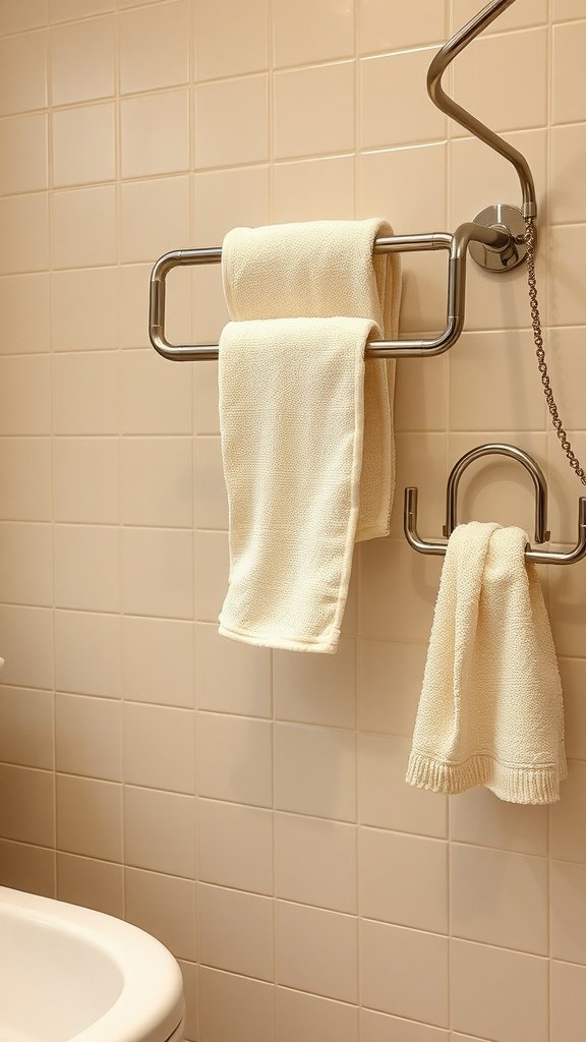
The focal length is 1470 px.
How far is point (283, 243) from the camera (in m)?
1.737
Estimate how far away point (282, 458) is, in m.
1.749
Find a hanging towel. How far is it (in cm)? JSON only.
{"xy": [303, 422], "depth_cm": 172.9}
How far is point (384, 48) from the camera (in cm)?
180.4
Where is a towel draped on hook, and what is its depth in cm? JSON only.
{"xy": [490, 676], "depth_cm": 169.2}
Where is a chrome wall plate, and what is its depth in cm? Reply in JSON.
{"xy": [505, 224], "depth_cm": 173.3}
